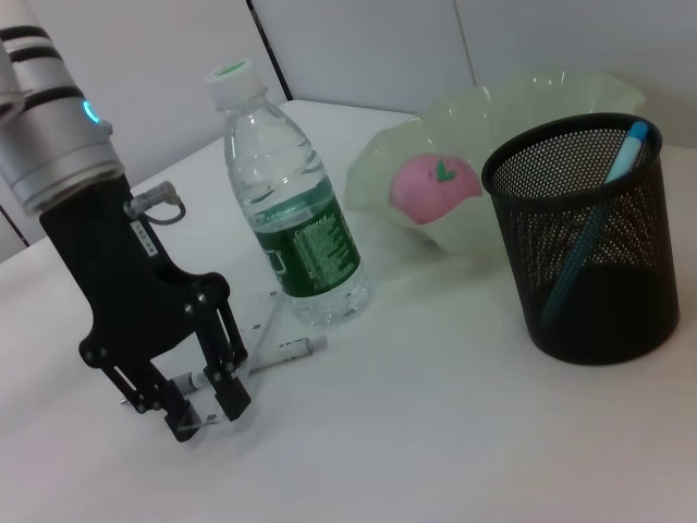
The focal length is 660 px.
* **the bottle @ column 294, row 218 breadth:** 5.8 centimetres
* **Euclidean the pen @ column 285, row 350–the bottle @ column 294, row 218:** 9.0 centimetres
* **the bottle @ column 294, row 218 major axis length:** 17.8 centimetres
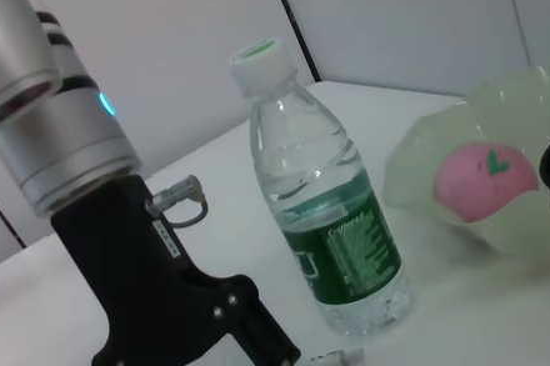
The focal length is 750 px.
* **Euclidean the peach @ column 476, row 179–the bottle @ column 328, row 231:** 11.0 centimetres
